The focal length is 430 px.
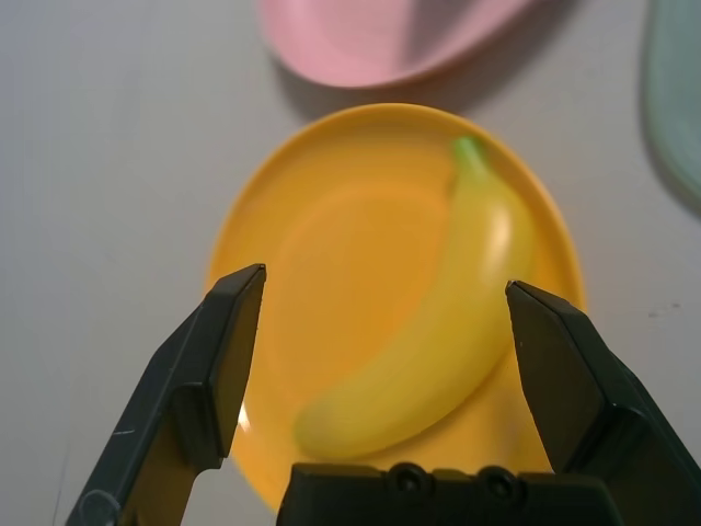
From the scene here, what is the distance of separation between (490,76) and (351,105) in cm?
6.6

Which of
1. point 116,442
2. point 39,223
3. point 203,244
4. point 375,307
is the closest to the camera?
point 116,442

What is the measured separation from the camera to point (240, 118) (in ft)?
0.873

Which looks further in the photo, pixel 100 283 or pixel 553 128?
pixel 100 283

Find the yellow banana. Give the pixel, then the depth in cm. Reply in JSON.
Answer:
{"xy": [439, 317], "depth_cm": 17.1}

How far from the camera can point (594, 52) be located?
0.523 ft

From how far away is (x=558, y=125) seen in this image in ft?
0.537

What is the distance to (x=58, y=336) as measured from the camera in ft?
1.185

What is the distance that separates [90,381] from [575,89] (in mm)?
360

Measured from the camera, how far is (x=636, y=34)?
0.499ft

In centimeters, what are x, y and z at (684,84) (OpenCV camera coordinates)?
(11.0, -5.9, 14.2)

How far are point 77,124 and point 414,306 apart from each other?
1.181 ft

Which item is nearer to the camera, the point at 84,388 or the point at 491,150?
the point at 491,150

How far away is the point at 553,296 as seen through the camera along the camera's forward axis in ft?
0.350

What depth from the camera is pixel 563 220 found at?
0.159 m

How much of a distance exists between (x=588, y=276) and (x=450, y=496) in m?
0.120

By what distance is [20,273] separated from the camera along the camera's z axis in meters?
0.412

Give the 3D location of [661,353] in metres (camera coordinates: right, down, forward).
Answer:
(0.099, 0.028, 0.136)
